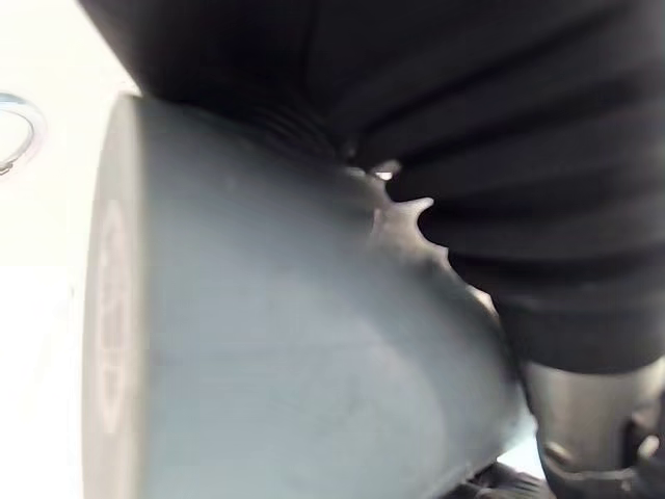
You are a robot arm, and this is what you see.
[request] Depth to the cup wall @ (260, 355), please. I need it in centimeters. Answer in JSON.
[reply] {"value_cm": 5.8}
[request] What depth does the camera see pixel (351, 391) at in centimeters? Answer in JSON.
[reply] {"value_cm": 6.9}
[request] Q: distance between the cup wall @ (260, 355) and pixel (405, 408) in centimeters? Answer in JSON.
[reply] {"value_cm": 3.8}
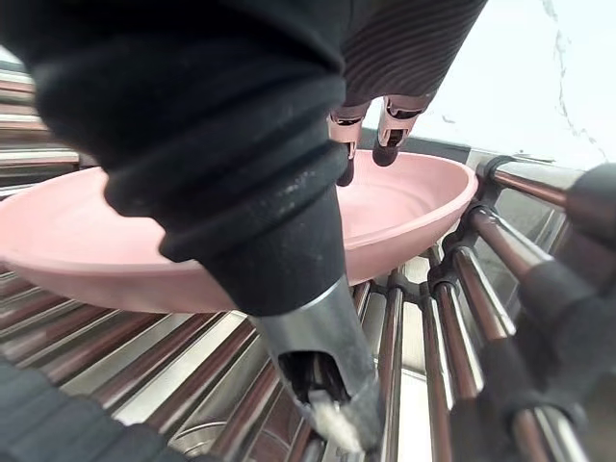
[request] Depth to pixel (81, 282), please. I need it in centimeters. Answer in JSON.
[reply] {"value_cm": 8.7}
[request] What depth does the camera see pixel (78, 177) at in centimeters? Answer in JSON.
[reply] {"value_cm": 19.3}
[request] Q: distance between pixel (323, 266) and pixel (386, 146) in centimeters? Answer in JSON.
[reply] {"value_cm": 12.6}
